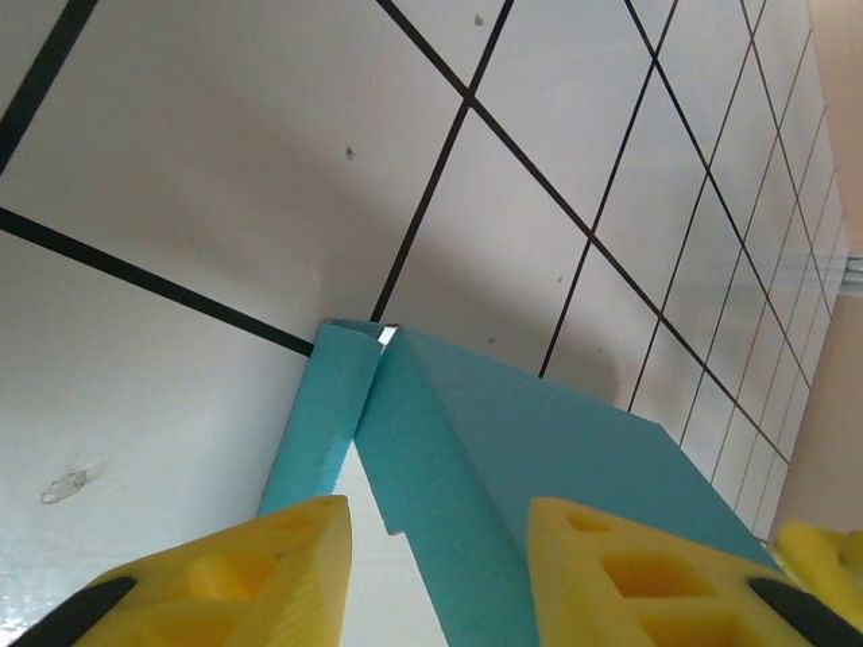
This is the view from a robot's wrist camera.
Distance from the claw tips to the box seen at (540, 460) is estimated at 50 millimetres.
